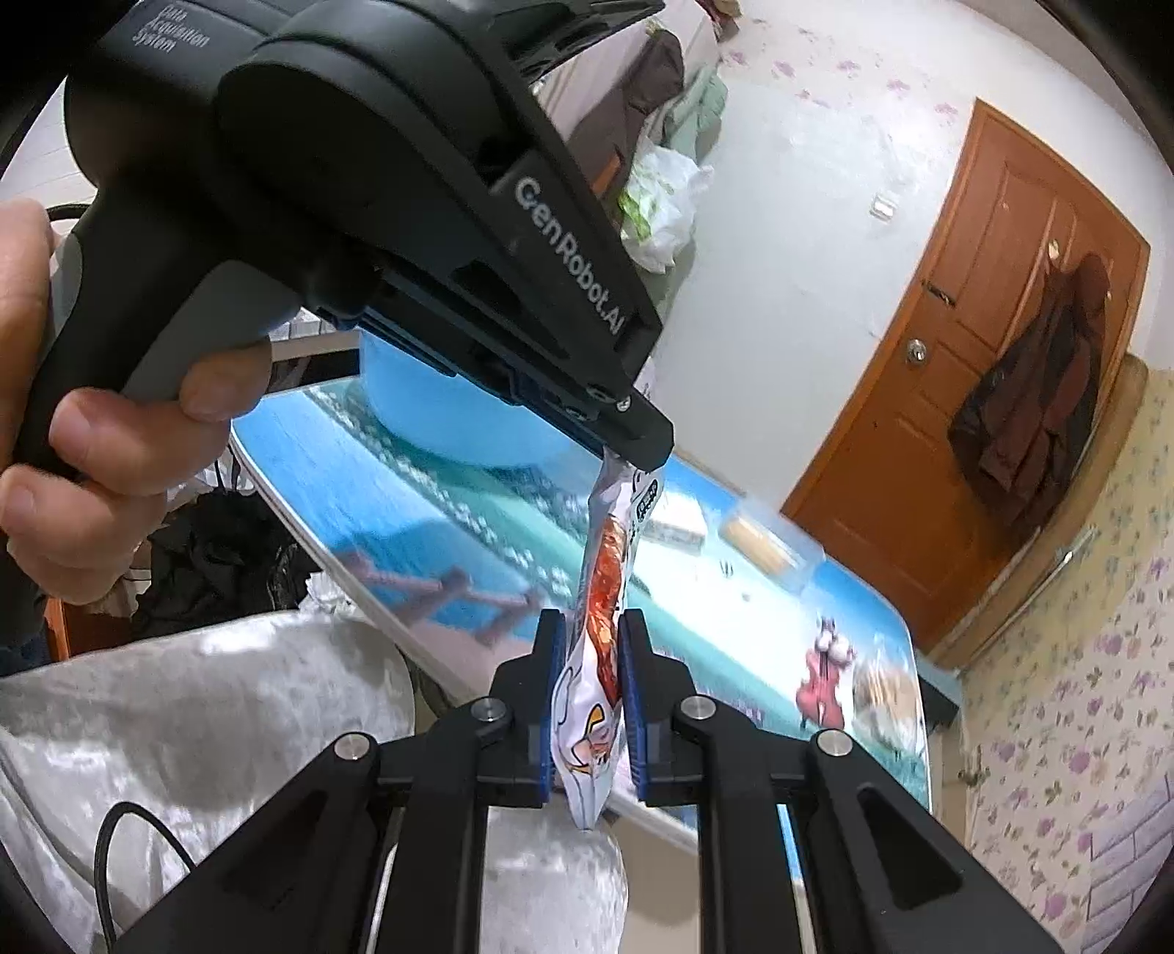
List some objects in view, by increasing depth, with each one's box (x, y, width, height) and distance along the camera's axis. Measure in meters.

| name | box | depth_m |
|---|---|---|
| clear plastic bag | [852, 635, 70, 122] | 0.257 |
| blue plastic basin | [360, 333, 217, 134] | 0.272 |
| white small box | [642, 490, 66, 62] | 0.327 |
| clear plastic container | [719, 498, 106, 97] | 0.351 |
| white light switch | [869, 193, 28, 29] | 1.022 |

